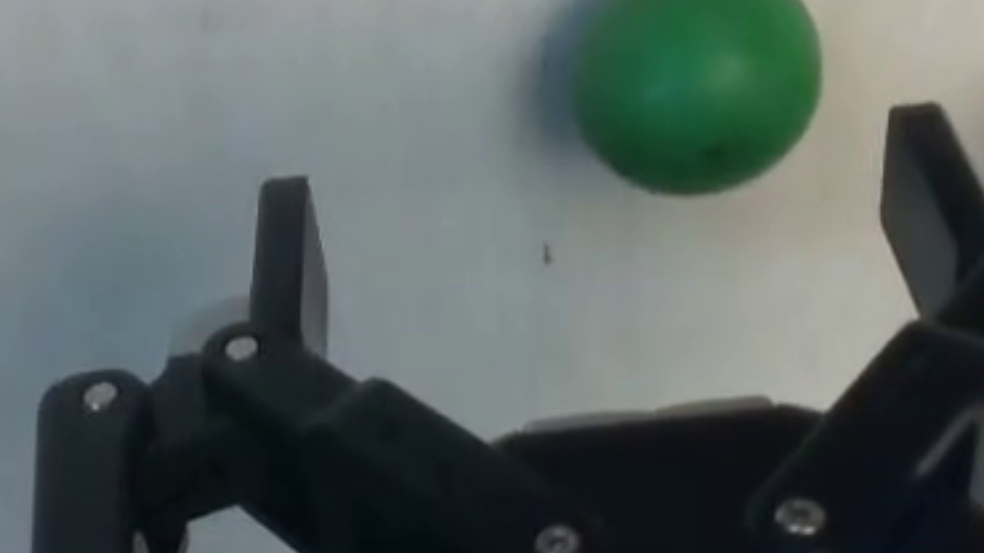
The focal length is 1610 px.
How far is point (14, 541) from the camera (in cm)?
38.4
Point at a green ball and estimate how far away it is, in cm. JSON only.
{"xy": [698, 62], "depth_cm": 27.6}
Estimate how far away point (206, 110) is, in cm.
32.1
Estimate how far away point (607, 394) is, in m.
0.364
